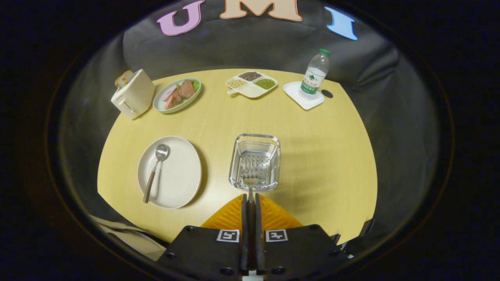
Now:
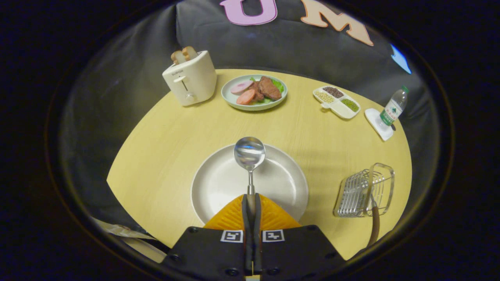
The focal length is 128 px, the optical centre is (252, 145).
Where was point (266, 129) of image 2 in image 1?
[182, 124]
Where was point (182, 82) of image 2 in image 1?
[124, 103]
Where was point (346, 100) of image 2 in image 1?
[261, 81]
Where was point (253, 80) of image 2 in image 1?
[177, 85]
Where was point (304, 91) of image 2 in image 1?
[221, 83]
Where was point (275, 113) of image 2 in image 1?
[190, 109]
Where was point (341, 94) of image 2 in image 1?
[258, 76]
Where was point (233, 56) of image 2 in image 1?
[168, 64]
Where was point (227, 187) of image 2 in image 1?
[159, 172]
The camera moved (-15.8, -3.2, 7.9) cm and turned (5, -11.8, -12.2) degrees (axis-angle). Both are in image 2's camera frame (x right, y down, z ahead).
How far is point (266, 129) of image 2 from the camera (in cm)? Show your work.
In image 1: (182, 124)
Lens distortion: too large to triangulate
Estimated depth ≈ 31.2 cm
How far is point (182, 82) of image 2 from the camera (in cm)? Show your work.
In image 1: (124, 103)
Lens distortion: too large to triangulate
Estimated depth ≈ 28.9 cm
